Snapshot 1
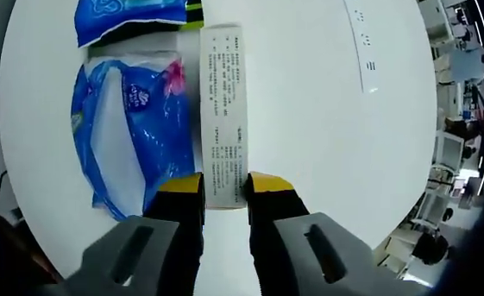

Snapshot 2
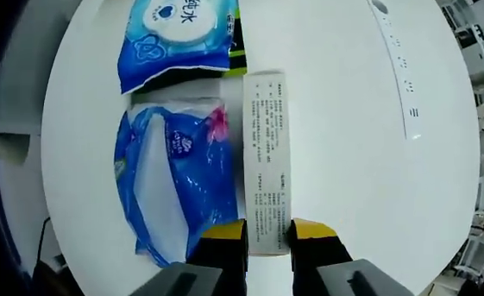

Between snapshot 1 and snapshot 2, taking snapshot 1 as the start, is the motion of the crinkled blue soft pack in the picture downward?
Yes.

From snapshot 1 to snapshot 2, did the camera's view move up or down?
Up.

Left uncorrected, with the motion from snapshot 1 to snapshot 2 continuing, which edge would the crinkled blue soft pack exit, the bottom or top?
Bottom.

